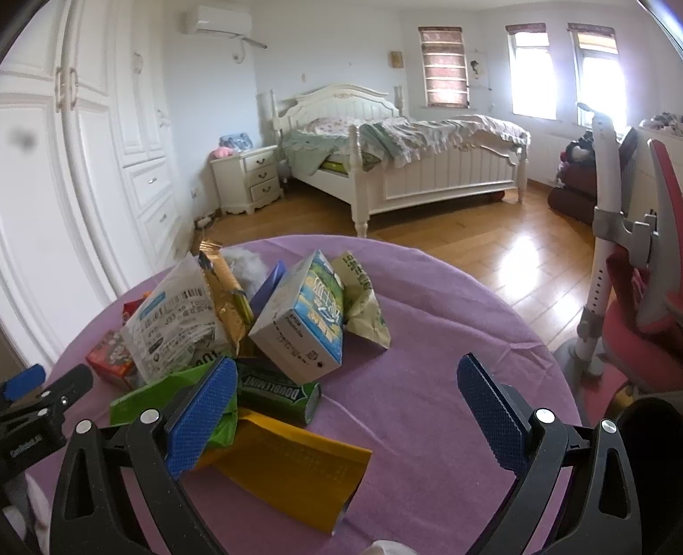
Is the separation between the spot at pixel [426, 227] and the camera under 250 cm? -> Yes
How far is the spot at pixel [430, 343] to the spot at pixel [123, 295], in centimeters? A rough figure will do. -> 39
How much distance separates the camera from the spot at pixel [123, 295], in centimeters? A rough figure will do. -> 30
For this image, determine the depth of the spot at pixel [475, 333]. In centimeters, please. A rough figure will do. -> 20
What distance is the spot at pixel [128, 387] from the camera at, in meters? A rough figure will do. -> 0.15
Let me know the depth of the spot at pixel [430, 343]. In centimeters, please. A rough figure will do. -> 20
